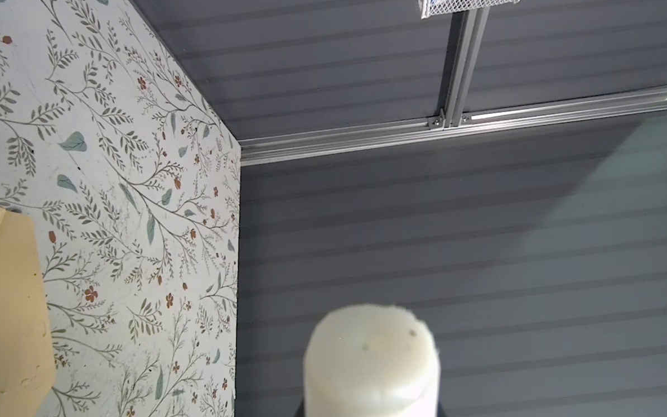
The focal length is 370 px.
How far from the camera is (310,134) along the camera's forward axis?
818 millimetres

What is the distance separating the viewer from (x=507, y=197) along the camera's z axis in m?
0.717

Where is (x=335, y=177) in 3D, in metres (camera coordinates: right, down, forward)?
(0.008, -0.063, 0.802)

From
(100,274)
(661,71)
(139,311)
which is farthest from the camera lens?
(661,71)

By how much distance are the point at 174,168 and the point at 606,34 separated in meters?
0.710

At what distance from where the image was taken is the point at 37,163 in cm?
33.6

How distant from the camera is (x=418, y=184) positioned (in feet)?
2.497

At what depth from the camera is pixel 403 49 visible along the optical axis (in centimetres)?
61.0

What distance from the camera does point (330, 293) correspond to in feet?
2.363

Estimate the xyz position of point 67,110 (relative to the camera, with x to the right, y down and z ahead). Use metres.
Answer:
(-0.245, -0.086, 0.372)

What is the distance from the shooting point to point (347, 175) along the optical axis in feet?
2.617

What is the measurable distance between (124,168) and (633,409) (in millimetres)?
804

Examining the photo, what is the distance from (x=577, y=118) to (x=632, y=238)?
249 mm

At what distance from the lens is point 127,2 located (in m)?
0.479

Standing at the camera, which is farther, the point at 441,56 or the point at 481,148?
the point at 481,148

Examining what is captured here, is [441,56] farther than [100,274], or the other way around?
[441,56]

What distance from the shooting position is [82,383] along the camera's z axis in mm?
356

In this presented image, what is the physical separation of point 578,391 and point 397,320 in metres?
0.706

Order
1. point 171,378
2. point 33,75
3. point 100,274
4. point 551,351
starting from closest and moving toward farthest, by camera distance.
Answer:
1. point 33,75
2. point 100,274
3. point 171,378
4. point 551,351

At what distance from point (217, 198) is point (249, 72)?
0.680 feet

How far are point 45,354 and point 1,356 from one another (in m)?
0.024

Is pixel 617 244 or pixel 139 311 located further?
pixel 617 244

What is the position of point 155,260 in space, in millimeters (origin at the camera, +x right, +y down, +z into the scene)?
(-214, 59, 481)
